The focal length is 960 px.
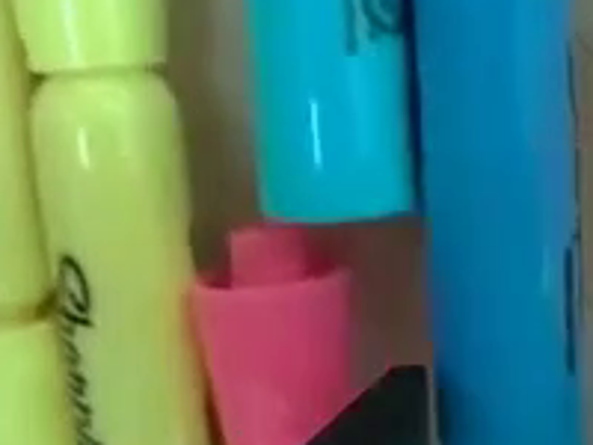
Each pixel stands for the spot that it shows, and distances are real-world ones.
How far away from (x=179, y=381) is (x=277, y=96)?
39 mm

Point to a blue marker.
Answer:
(496, 289)

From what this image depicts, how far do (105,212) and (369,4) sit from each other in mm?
41

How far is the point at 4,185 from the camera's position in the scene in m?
0.127

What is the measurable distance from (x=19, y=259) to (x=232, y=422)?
0.035m

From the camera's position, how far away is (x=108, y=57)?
0.397 ft

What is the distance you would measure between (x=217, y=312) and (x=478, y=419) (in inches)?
1.29

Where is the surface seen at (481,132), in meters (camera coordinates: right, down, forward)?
(0.020, -0.010, 0.101)

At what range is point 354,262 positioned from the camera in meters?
0.124

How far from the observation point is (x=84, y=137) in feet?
0.399

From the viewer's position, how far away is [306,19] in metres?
0.105

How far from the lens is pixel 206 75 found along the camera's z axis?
12.8cm

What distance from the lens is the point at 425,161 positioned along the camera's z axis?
0.350 ft

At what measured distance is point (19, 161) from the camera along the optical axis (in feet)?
0.419

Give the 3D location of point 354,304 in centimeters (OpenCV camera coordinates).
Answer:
(0.8, 1.1, 12.5)
